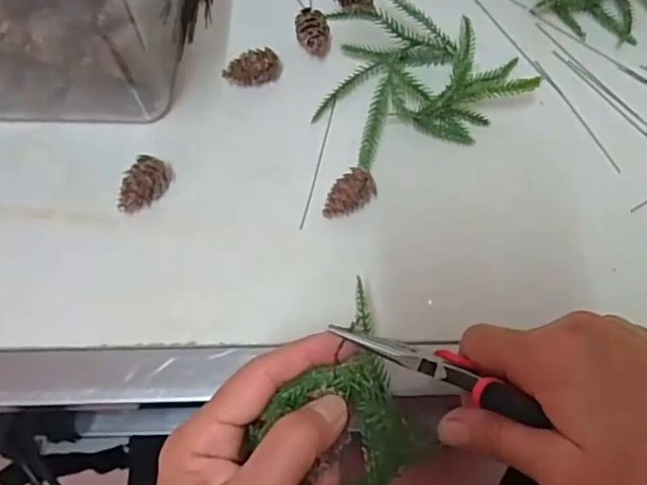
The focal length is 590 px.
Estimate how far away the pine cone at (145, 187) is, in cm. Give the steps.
Opposite edges: (156, 157), (128, 213)
Actual size ~ 3.8 cm
Size in pixels = sqrt((156 - 128)**2 + (213 - 157)**2) = 63 px
Distance = focal length * actual size / size in pixels = 590 * 3.8 / 63 = 35.6 cm
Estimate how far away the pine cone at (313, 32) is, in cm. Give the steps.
Opposite edges: (309, 6), (316, 57)
Actual size ~ 3.6 cm
Size in pixels = sqrt((316 - 309)**2 + (57 - 6)**2) = 51 px
Distance = focal length * actual size / size in pixels = 590 * 3.6 / 51 = 41.6 cm
